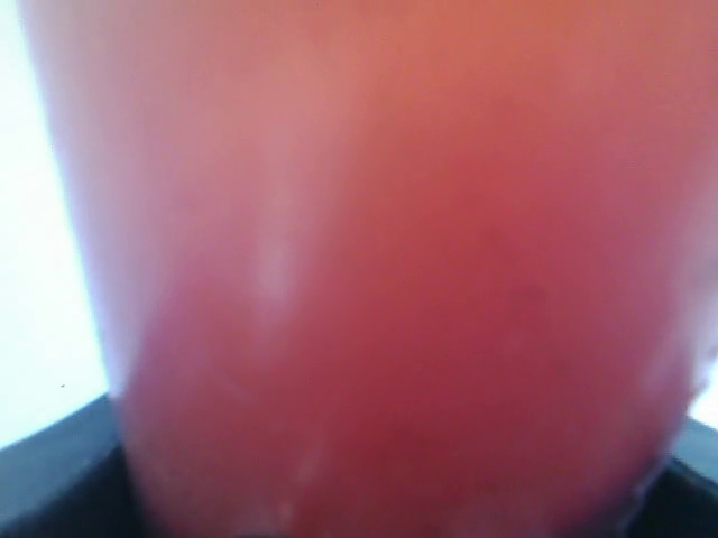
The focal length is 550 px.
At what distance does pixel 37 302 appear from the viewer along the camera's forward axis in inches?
13.63

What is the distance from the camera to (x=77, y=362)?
0.375 metres

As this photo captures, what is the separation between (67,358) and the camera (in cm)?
37.0

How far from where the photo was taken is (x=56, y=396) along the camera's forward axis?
371 millimetres
